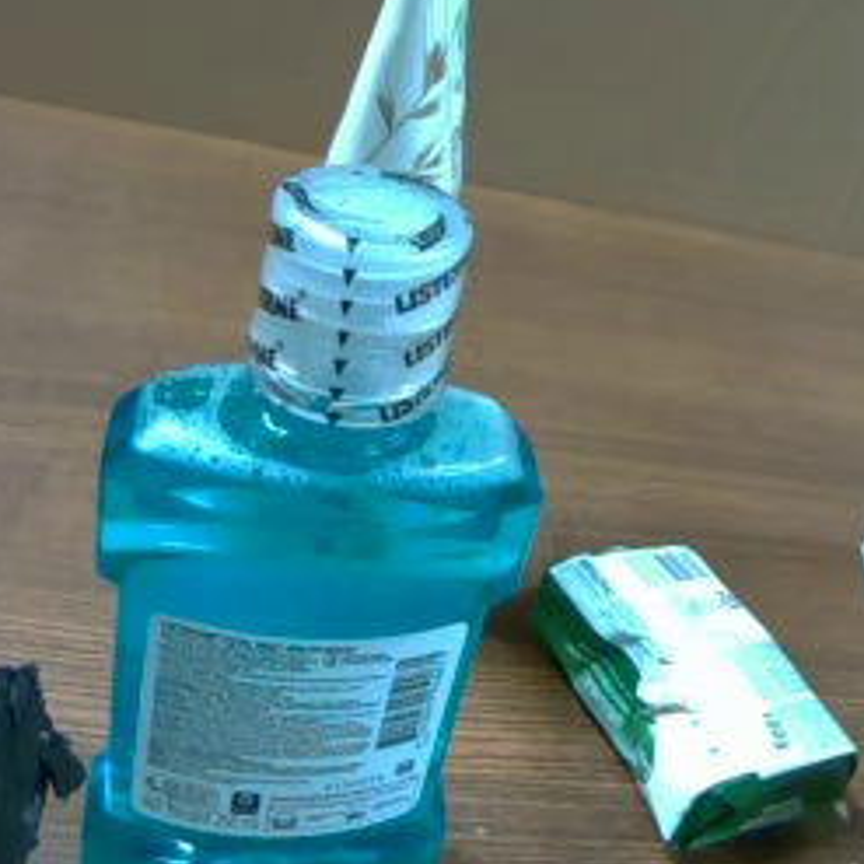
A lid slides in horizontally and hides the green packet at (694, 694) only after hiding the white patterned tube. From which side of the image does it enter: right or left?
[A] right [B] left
[B] left
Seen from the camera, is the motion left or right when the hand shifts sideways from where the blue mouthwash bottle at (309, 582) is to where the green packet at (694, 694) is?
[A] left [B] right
[B] right
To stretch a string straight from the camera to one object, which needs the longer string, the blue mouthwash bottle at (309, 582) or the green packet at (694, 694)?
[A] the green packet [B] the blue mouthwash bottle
[A] the green packet
